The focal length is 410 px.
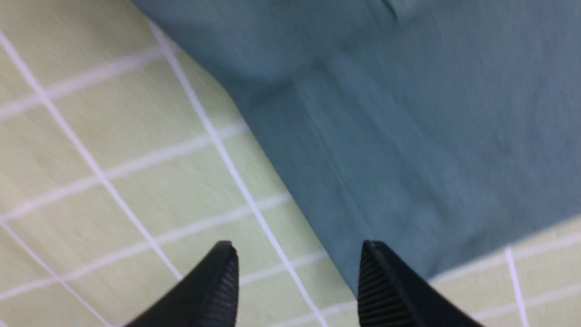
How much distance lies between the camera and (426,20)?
0.446 ft

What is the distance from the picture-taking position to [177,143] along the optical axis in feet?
0.501

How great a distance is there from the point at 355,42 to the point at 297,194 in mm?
63

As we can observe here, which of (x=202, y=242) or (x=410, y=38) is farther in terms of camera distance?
(x=202, y=242)

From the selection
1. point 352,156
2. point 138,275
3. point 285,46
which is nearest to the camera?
point 285,46

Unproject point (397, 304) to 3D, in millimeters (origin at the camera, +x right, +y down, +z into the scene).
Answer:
(22, 29, 87)

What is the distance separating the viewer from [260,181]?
16.3cm

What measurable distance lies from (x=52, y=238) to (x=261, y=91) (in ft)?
0.355

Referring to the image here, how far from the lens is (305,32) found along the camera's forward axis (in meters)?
0.136

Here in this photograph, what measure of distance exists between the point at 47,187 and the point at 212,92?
76 millimetres

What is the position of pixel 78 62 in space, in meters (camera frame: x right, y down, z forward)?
(-0.071, -0.035, 0.136)

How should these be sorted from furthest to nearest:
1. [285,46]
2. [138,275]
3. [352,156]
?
[138,275] → [352,156] → [285,46]

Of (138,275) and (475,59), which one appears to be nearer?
(475,59)

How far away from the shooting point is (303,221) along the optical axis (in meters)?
0.174

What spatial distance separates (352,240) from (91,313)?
127 millimetres

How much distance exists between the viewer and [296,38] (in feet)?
0.447

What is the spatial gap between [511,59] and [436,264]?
9.4 centimetres

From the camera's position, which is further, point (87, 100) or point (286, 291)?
point (286, 291)

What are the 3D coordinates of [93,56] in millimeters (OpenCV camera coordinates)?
(-65, -37, 136)

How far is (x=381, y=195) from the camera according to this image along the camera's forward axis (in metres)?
0.169

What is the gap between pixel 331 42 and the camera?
138 mm

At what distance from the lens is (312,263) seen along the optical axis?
0.612ft

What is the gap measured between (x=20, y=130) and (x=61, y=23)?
0.142ft
